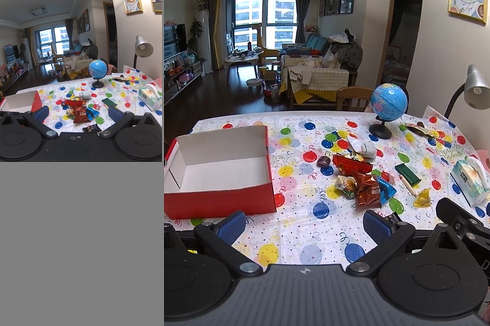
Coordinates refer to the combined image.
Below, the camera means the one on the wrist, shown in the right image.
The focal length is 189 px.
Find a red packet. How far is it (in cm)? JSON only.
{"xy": [348, 164], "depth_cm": 47.9}
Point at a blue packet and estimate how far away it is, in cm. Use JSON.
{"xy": [387, 189], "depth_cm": 45.0}
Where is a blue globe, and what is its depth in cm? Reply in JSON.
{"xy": [389, 99], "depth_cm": 56.4}
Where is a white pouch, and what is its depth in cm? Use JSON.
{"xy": [363, 148], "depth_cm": 51.3}
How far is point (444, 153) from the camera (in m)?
0.63
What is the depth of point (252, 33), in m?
3.83
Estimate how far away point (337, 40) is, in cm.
189.0
